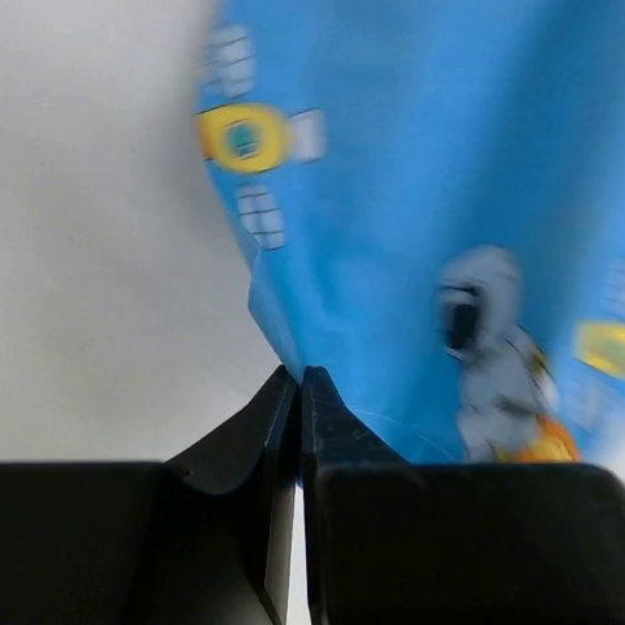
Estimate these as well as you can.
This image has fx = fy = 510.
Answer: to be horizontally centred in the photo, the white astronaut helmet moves left.
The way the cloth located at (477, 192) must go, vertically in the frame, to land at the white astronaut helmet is down.
